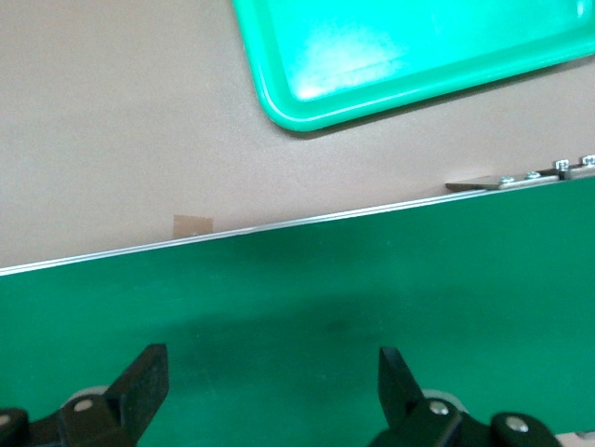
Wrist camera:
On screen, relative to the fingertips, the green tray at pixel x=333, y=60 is higher.
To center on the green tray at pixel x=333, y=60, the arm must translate right.
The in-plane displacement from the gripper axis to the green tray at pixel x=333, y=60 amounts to 3.5 cm to the right and 16.2 cm up.
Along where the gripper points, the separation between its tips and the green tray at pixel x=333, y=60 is 10.4 cm.
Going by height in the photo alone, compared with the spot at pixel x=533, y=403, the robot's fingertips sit higher.
